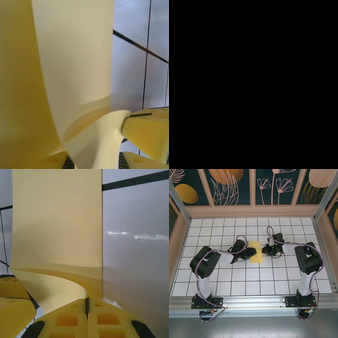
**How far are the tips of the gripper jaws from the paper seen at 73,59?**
6.2 centimeters from the fingertips.

